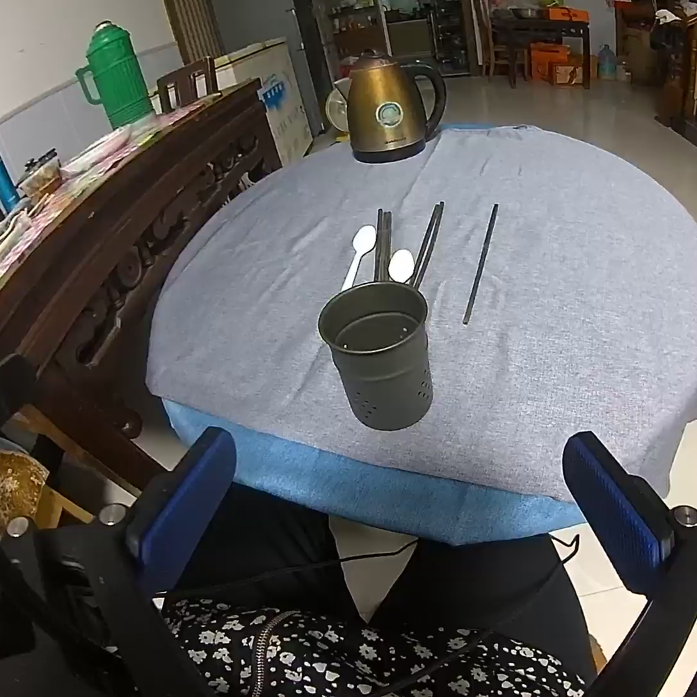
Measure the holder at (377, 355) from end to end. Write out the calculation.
True size ~ 12.3 cm
Endpoints: (358, 285), (416, 422)
Size in the image = sqrt((416 - 358)**2 + (422 - 285)**2) = 149 px
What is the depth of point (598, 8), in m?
3.090
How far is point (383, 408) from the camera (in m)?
0.305
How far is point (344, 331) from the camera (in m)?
0.308
